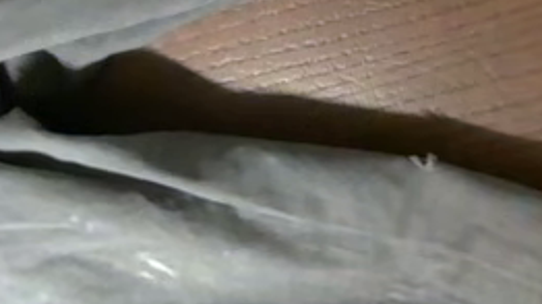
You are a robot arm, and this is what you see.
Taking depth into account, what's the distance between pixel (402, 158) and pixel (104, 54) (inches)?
Roughly 4 inches.
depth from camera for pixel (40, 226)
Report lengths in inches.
Roughly 8 inches.
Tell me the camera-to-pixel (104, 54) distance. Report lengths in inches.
Roughly 8 inches.
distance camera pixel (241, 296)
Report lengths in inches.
Roughly 8 inches.
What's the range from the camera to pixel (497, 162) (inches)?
Roughly 8 inches.
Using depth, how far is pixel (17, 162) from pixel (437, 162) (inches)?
Roughly 5 inches.
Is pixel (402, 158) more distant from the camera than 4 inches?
Yes.
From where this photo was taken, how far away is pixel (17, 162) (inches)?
Roughly 8 inches.
